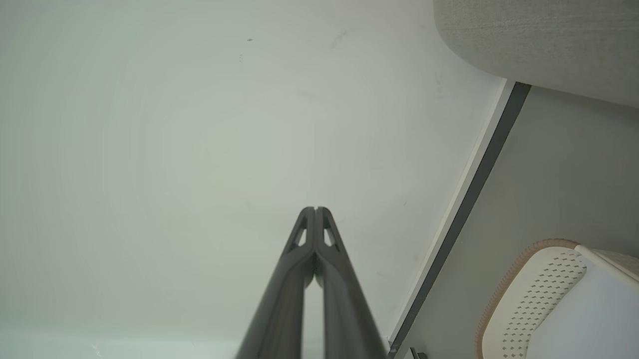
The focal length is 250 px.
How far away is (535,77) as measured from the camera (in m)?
0.248

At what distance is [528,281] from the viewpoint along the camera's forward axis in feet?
1.283

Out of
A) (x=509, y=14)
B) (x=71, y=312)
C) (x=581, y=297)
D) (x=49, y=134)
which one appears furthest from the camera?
(x=71, y=312)

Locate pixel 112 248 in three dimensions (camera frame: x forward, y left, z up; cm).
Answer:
(66.7, 57.3, -14.1)

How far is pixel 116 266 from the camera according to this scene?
2.307 ft

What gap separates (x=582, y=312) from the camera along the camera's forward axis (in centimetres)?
35.4

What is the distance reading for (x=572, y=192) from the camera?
1.397ft

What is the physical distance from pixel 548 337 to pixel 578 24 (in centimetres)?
48.9

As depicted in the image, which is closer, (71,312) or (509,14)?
(509,14)

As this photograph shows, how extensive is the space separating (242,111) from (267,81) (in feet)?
0.263

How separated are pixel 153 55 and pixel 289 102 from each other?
10.24 inches

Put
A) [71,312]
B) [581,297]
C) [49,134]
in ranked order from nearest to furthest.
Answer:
[581,297] < [49,134] < [71,312]

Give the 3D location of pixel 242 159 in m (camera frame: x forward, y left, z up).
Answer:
(0.562, 0.173, 0.086)

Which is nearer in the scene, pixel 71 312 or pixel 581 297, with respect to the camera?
pixel 581 297

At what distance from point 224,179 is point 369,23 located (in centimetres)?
44.1

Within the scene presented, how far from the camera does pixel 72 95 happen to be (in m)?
0.464

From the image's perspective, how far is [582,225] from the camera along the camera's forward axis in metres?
0.405

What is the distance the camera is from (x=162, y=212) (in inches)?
24.47

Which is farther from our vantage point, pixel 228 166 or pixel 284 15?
pixel 228 166

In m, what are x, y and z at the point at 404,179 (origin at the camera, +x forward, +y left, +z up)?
(0.619, -0.214, 0.046)

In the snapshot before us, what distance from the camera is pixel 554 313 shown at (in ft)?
1.334

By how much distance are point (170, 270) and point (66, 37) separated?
23.51 inches

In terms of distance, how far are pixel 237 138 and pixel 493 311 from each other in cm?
60.4
